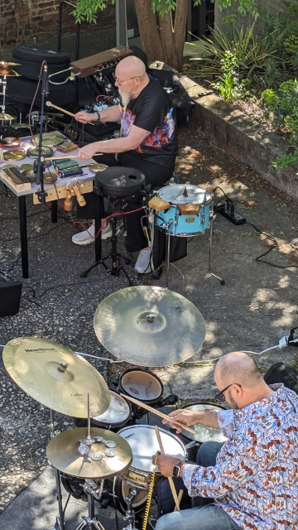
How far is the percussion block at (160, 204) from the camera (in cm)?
561.3
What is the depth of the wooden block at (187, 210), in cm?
557.4
